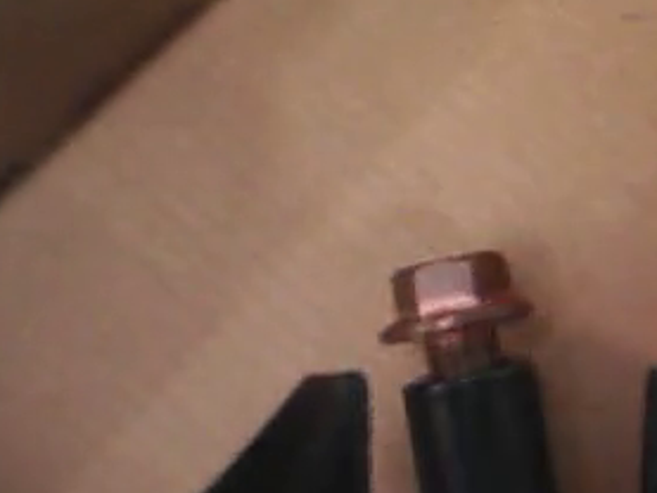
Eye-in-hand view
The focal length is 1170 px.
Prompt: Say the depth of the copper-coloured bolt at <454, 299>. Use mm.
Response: 159 millimeters

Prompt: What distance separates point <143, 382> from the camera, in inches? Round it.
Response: 7 inches

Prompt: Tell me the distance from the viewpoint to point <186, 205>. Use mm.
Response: 196 millimeters

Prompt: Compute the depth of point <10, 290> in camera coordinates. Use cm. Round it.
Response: 19 centimeters

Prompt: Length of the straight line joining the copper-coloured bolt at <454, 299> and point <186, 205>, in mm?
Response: 56 millimeters

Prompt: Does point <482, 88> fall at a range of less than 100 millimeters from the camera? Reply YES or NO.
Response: NO

